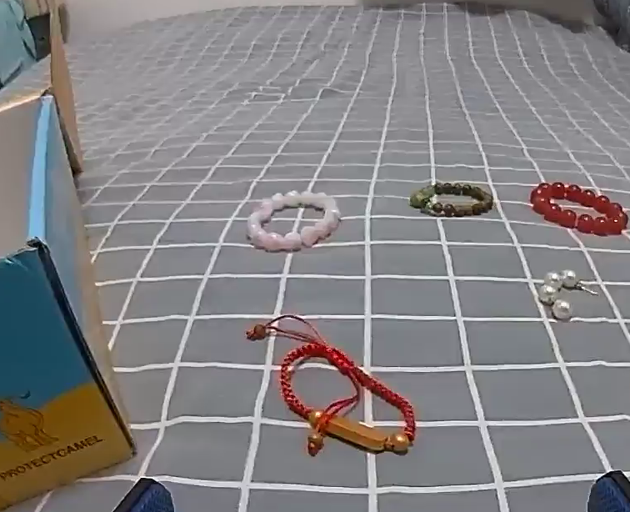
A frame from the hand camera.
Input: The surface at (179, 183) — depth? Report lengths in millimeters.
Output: 448 millimeters
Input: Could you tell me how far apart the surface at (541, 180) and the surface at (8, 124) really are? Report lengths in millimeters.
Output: 429 millimeters
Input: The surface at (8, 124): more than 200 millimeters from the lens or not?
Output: Yes
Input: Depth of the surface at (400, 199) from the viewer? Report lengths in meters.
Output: 0.39 meters
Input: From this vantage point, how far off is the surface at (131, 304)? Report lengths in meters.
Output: 0.30 meters
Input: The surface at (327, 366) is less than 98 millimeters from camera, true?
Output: No
